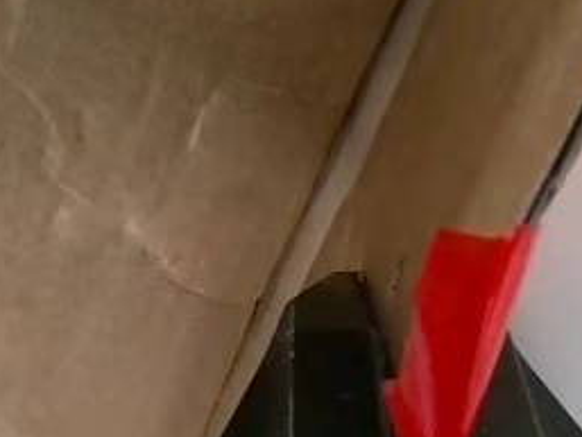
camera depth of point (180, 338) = 100mm
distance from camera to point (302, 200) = 98mm
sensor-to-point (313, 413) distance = 67mm
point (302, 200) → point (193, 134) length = 19mm
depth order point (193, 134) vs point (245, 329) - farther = point (245, 329)
